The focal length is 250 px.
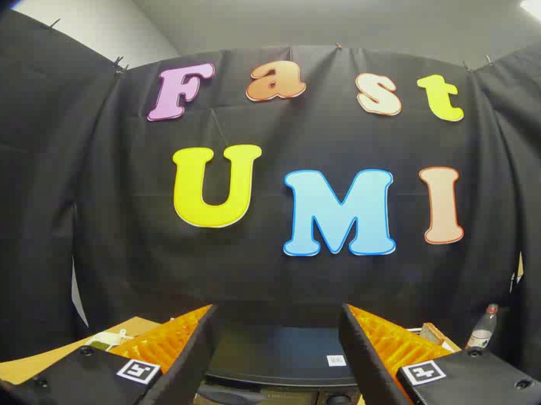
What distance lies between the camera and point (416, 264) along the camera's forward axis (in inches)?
25.03

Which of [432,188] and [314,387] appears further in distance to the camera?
[432,188]

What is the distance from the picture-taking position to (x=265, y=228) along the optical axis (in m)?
0.707

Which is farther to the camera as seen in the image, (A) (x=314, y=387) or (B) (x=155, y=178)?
(B) (x=155, y=178)

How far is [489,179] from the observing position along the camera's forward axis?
60.4cm

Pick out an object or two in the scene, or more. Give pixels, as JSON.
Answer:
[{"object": "red cap", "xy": [492, 309]}, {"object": "black toaster oven", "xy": [274, 379]}]

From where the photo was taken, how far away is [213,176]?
29.64 inches

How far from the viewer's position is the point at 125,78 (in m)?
0.904

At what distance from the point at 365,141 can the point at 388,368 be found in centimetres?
76.6

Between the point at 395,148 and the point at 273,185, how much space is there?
417mm

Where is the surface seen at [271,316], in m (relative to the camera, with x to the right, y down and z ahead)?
(-0.003, 0.385, 0.660)

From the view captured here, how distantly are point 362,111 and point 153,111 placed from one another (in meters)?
0.778

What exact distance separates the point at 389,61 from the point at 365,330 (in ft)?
3.601

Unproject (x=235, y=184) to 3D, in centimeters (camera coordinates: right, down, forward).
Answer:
(-10.7, -6.1, 73.9)

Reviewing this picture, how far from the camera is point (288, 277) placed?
26.60 inches

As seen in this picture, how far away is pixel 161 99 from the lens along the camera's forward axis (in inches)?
33.18

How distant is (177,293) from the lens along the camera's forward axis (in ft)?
2.299
